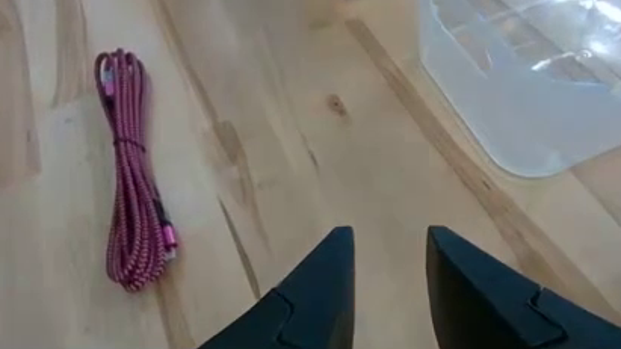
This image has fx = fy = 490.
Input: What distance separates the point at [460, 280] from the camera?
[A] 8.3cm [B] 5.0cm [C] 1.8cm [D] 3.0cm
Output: [A]
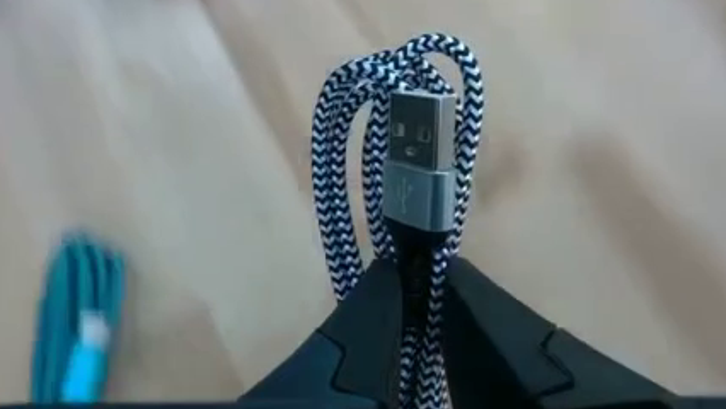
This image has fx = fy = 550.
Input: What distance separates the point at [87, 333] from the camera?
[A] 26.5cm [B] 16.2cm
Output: [B]
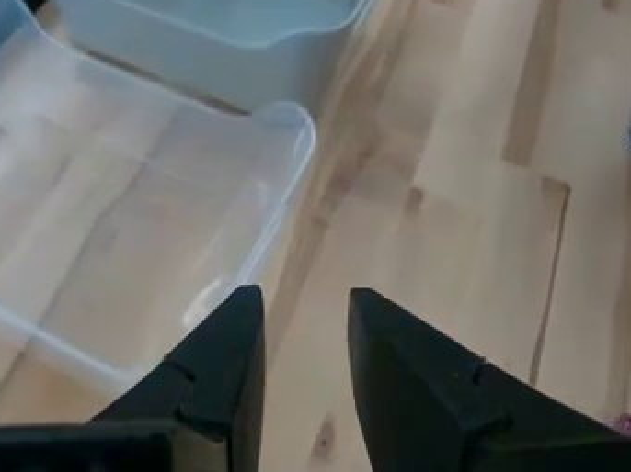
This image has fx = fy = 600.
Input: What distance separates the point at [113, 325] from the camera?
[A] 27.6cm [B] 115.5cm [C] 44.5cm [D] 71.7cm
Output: [A]
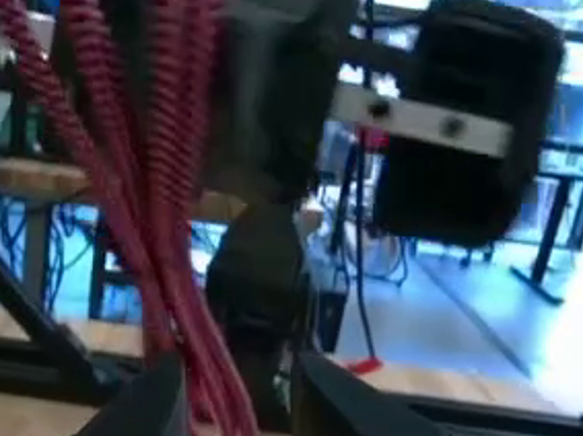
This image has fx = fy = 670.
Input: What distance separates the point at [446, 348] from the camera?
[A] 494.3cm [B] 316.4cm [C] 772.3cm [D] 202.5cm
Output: [B]
